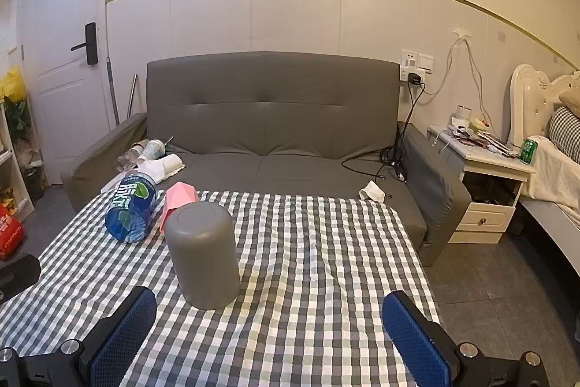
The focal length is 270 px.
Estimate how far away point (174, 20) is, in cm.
100.6
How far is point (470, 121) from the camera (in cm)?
104.5
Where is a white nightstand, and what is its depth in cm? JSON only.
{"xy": [487, 190], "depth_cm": 112.1}
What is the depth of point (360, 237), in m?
0.39
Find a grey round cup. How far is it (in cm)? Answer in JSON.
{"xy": [200, 240], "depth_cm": 23.4}
